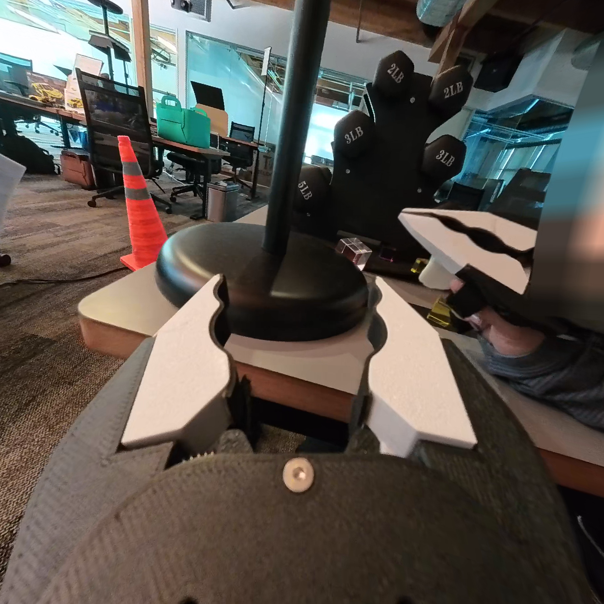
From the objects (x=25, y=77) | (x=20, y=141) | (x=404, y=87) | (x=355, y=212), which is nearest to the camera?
(x=404, y=87)

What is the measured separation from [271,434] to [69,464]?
92.0 centimetres

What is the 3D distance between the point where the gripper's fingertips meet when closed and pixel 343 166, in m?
0.381

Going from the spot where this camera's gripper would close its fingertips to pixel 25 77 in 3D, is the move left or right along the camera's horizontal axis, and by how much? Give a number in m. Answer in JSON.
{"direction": "left", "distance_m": 3.286}

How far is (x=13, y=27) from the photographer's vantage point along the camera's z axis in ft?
12.829

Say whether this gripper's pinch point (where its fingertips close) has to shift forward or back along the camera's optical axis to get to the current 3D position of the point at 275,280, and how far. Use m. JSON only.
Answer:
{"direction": "forward", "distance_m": 0.085}

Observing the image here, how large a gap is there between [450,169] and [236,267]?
380mm

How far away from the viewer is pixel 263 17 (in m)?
4.652

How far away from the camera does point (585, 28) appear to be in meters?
3.295

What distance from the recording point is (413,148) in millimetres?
421

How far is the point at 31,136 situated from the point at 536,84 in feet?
27.413

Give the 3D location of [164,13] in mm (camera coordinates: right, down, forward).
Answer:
(-2630, -5527, 4853)

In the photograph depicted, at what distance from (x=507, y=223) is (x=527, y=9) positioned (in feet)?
18.215

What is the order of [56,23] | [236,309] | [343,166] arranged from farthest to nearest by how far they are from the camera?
[56,23] → [343,166] → [236,309]

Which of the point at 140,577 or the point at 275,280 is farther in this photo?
the point at 275,280

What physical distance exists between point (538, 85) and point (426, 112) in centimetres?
550.1

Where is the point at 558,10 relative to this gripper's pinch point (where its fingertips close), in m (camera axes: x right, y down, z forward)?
(3.241, -3.663, 3.045)

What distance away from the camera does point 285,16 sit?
459.2cm

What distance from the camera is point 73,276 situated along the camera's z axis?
137.1 centimetres

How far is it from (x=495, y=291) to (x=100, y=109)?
2937mm

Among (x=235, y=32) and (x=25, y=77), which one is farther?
(x=235, y=32)

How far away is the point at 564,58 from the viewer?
358.1 cm

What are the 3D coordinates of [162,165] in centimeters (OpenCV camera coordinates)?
(-135.5, -132.4, 246.1)

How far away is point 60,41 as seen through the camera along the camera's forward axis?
417.4 cm

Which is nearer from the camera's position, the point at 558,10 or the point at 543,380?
the point at 543,380

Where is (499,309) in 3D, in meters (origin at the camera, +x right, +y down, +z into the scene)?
(0.140, 0.005, 0.180)

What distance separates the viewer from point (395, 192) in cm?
45.5
